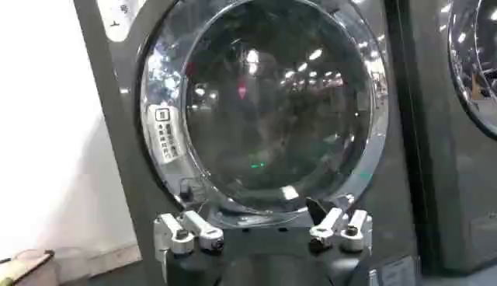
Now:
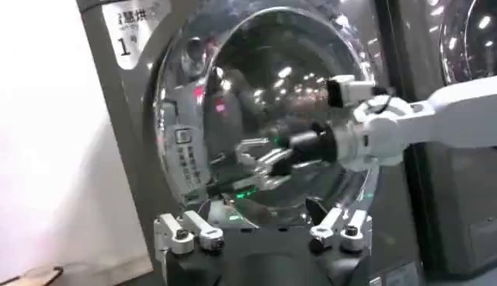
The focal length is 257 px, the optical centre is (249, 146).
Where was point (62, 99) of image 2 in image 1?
[57, 81]
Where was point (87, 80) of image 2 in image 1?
[83, 62]
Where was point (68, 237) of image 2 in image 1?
[61, 221]
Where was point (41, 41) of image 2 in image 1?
[36, 19]
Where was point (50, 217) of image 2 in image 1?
[42, 201]
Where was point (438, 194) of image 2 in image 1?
[439, 188]
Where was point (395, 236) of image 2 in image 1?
[393, 229]
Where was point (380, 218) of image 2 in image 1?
[378, 210]
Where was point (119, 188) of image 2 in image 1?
[113, 174]
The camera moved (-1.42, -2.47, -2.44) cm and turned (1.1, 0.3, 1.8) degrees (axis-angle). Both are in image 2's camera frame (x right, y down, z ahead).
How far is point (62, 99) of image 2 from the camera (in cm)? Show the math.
Match in image 1: (57, 81)
Lens distortion: small
Corrected for the turn = (57, 81) rotated by (-1.1, -0.3, -1.8) degrees = (54, 92)
Disparity in x = 54 - 62 = -8 px, too small to triangulate
Depth by eye ≈ 104.6 cm
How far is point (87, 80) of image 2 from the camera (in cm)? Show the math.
Match in image 1: (83, 62)
Lens distortion: small
Corrected for the turn = (83, 62) rotated by (-1.1, -0.3, -1.8) degrees = (80, 72)
Disparity in y = 72 - 80 = -8 px, too small to triangulate
Depth by eye ≈ 107.7 cm
